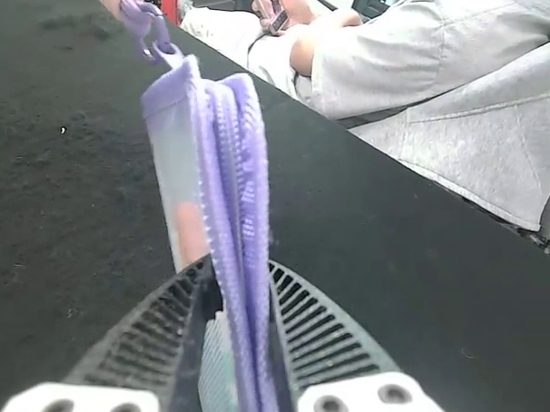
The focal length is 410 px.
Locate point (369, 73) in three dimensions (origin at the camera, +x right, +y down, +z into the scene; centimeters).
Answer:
(13.4, -18.7, 58.4)

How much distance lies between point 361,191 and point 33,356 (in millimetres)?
311

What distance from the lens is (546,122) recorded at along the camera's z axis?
1.689 feet

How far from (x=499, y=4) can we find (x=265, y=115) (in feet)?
1.11

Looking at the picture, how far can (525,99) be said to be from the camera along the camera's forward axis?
510 mm

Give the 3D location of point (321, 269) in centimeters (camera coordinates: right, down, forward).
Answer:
(3.9, 5.4, 34.9)

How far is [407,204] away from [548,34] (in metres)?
0.36

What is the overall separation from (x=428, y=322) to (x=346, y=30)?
1.549 ft

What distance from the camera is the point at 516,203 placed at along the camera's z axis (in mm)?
548

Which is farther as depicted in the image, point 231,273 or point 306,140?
point 306,140

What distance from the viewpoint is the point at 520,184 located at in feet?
1.78

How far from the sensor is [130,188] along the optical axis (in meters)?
0.36

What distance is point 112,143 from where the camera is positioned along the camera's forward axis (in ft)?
1.30

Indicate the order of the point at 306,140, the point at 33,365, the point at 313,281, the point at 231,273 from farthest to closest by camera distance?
the point at 306,140
the point at 313,281
the point at 33,365
the point at 231,273

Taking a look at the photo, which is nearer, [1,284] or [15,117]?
[1,284]

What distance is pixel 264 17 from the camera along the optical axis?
0.88 m

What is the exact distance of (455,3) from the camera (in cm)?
53.3
